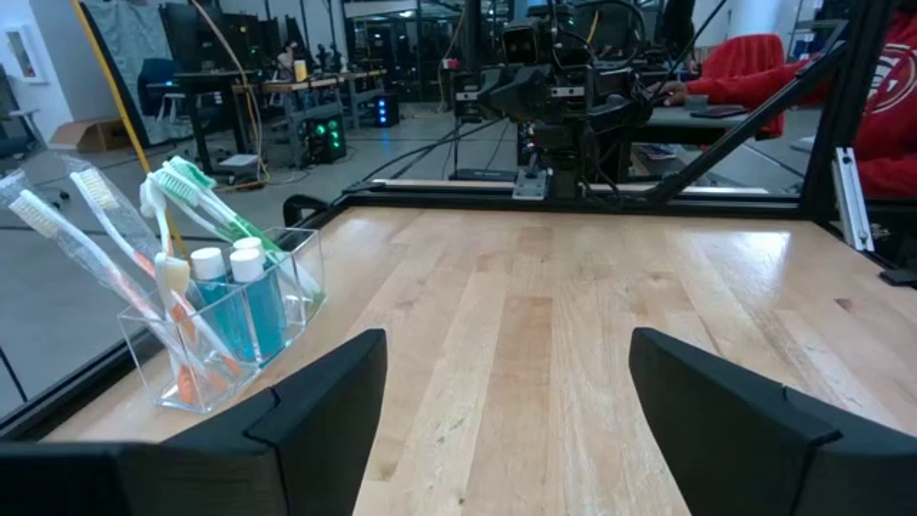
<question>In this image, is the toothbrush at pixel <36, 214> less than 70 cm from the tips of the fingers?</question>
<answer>yep</answer>
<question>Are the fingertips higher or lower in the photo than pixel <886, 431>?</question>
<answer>higher</answer>
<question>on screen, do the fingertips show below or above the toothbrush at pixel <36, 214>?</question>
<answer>below</answer>
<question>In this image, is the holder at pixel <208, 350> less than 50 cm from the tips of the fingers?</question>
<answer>yep</answer>
